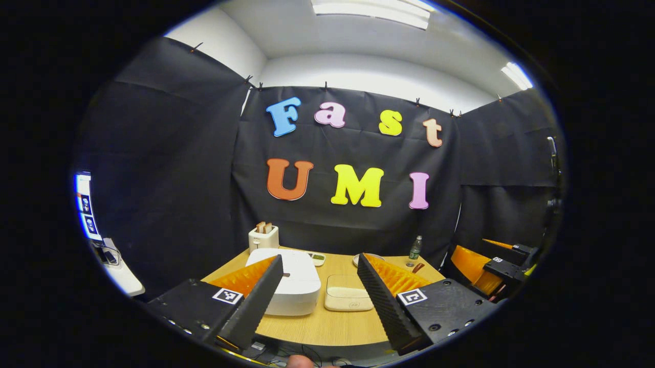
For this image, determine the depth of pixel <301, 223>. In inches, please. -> 40.3 in.
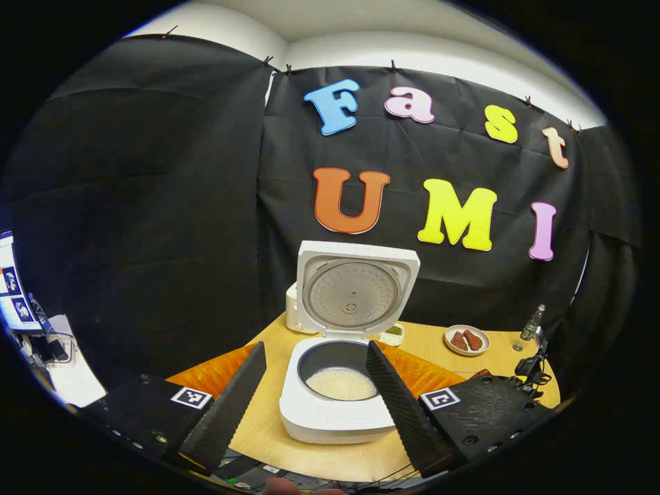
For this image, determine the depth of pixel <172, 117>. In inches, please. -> 17.9 in.
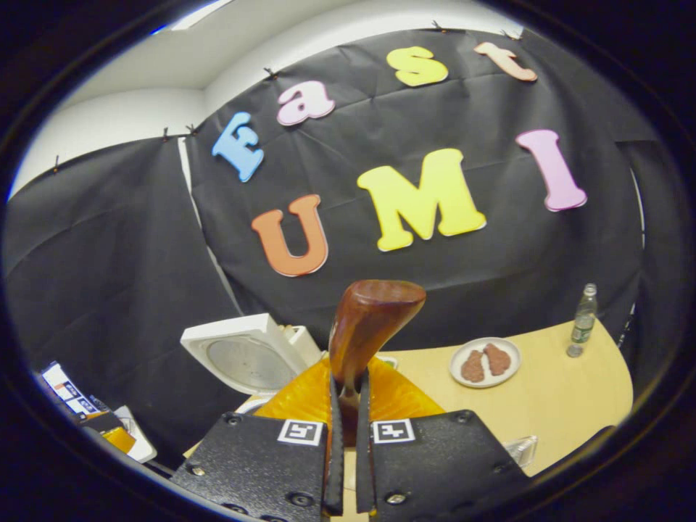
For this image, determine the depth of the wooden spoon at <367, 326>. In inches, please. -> 3.4 in.
